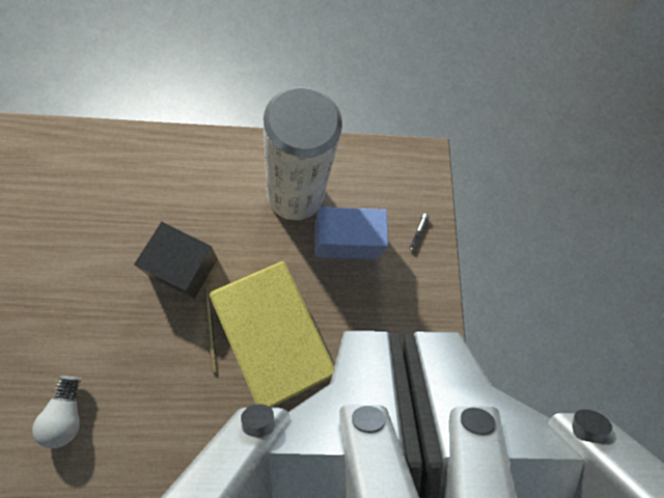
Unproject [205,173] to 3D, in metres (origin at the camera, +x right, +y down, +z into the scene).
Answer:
(-0.117, -0.070, 0.423)

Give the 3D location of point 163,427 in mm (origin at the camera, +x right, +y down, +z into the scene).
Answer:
(-134, 142, 361)

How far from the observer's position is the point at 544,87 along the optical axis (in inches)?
59.26

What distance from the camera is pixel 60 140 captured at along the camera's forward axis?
0.415 metres

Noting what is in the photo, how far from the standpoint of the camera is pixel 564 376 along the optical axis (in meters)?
1.250

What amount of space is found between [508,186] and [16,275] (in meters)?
1.309

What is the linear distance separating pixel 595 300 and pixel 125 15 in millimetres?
1645

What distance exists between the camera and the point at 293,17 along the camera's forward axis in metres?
1.461

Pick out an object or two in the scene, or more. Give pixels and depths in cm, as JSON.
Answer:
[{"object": "sponge", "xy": [272, 335], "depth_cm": 35.5}, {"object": "bolt", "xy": [419, 230], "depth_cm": 42.7}, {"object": "bulb", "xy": [59, 415], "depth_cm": 33.2}, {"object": "can", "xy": [299, 149], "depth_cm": 29.4}, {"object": "block", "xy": [351, 232], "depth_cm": 37.8}]

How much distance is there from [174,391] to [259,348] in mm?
84

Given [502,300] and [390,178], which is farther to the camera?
[502,300]

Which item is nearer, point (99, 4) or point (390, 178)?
point (390, 178)

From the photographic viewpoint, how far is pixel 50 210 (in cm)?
39.7

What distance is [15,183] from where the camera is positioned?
1.310 feet

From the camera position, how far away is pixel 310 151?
296mm

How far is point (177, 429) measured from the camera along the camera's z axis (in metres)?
0.363

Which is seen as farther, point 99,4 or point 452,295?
point 99,4

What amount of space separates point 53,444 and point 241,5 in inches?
57.11
